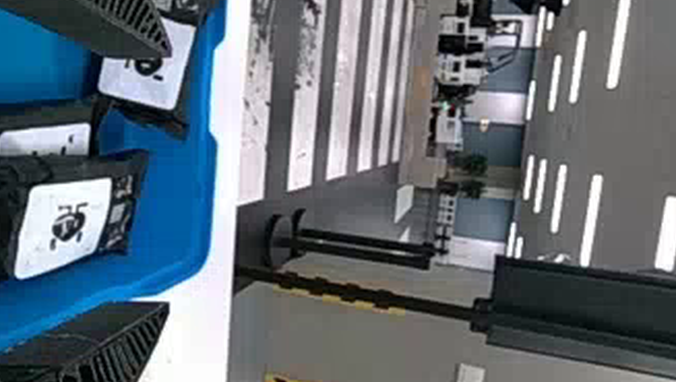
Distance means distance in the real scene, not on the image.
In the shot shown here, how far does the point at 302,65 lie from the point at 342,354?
5.585 feet

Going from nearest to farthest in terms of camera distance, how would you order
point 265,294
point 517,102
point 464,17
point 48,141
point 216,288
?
point 48,141
point 216,288
point 265,294
point 464,17
point 517,102

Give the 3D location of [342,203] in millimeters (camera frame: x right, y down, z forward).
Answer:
(34, 106, 3923)

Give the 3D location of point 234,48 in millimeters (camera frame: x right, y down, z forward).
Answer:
(-125, -173, 534)

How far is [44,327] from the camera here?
256 millimetres

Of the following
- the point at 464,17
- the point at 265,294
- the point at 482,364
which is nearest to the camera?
the point at 482,364

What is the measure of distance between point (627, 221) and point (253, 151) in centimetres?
427.0

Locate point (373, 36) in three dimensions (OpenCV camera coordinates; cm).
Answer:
(32.7, -145.5, 415.5)

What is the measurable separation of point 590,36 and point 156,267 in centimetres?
839.8

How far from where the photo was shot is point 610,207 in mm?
5256

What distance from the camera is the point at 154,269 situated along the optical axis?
1.154ft

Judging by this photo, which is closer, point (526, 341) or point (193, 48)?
point (193, 48)

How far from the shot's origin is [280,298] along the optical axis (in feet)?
8.627

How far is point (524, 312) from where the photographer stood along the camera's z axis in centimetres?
155.3

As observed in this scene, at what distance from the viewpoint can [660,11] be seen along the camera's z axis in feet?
15.002

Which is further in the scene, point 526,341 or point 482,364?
point 482,364

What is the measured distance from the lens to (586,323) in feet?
4.930

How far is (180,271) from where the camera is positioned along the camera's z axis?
14.57 inches

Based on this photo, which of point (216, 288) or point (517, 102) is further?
point (517, 102)

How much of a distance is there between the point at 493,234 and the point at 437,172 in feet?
20.030

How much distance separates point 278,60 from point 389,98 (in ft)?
10.127

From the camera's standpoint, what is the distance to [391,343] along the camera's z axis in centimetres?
245.6

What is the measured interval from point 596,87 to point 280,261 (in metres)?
5.945
